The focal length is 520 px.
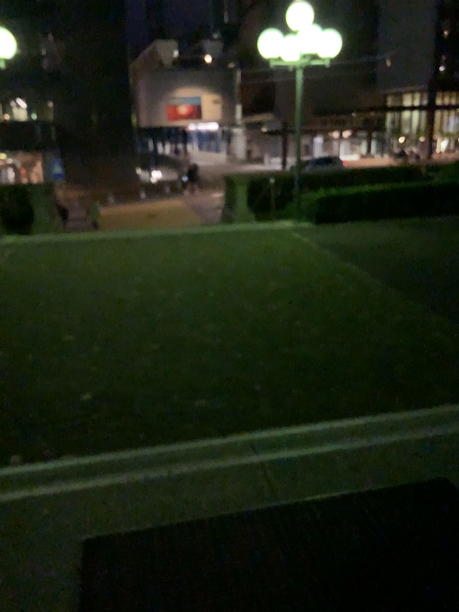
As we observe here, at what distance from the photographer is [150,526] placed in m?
2.05

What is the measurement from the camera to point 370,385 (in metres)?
4.01

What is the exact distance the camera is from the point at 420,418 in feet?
9.22

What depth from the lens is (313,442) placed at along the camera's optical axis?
8.68 feet

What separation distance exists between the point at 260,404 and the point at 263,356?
870mm

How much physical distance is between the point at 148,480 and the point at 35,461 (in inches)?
44.0

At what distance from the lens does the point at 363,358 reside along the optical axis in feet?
14.6

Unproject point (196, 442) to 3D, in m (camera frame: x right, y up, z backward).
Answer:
(-0.18, -0.78, -2.81)

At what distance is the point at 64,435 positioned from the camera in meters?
3.44

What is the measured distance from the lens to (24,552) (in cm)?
195

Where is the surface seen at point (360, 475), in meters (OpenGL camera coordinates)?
(0.59, -0.78, -2.31)

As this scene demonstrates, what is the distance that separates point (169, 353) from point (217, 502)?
2.63 m

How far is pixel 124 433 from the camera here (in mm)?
3479

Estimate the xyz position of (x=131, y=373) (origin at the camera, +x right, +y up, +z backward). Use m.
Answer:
(-0.81, -0.62, -4.36)

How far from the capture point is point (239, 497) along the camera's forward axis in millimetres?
2195
